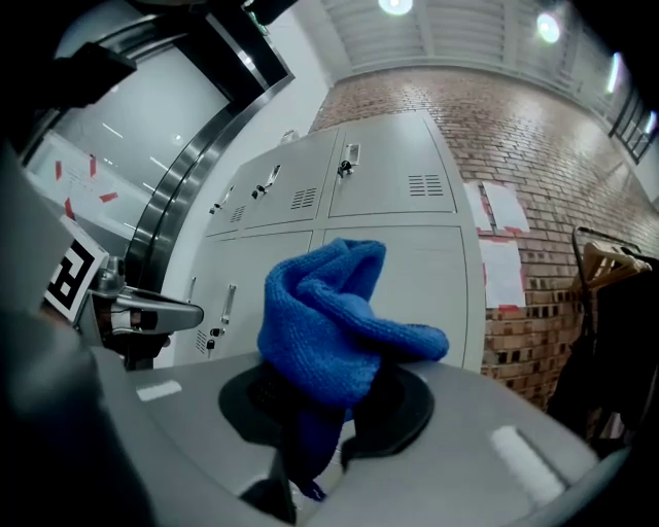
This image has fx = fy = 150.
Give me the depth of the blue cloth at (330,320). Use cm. 6.9 centimeters
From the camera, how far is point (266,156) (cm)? 61.3 centimeters
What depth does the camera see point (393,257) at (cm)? 25.5 centimeters
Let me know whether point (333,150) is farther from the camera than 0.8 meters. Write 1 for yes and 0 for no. 0
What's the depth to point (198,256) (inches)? 21.2 inches
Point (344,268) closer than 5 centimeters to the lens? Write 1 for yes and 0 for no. 0
